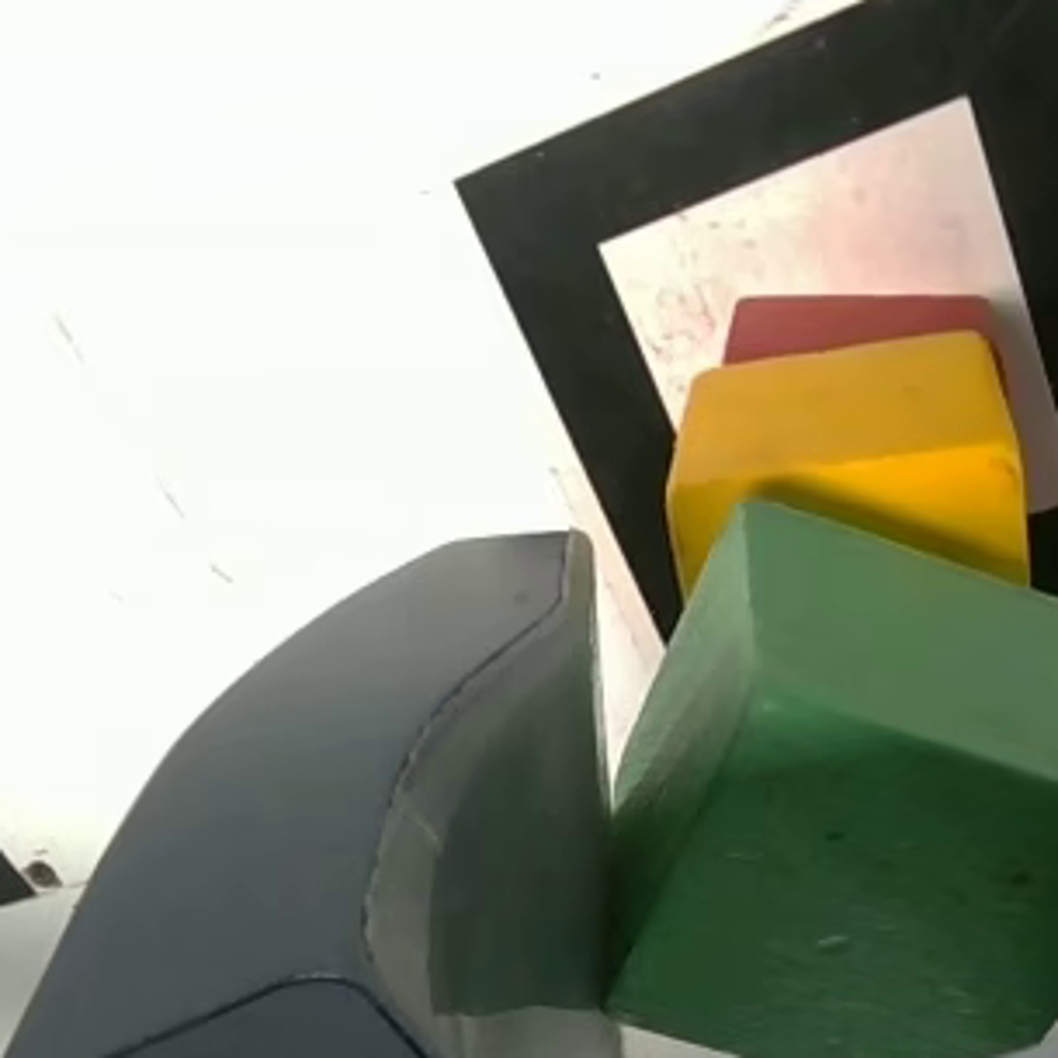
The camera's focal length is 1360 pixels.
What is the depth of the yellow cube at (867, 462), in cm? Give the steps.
Real size ~ 3.9 cm
Endpoints: (672, 470), (1022, 456)
Apparent size = sqrt((1022 - 672)**2 + (470 - 456)**2) = 350 px
Distance from the camera = focal length * real size / apparent size = 1360 * 3.9 / 350 = 15.2 cm
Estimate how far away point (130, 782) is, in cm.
29.9
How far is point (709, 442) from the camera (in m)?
0.163
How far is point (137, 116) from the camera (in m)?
0.222
